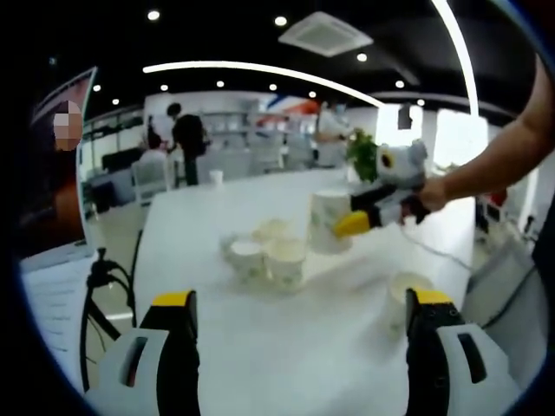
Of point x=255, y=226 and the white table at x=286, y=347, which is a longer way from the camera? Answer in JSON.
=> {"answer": "point x=255, y=226"}
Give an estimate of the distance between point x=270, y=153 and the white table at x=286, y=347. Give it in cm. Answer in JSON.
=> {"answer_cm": 306.5}
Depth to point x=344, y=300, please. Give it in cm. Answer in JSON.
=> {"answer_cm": 29.3}
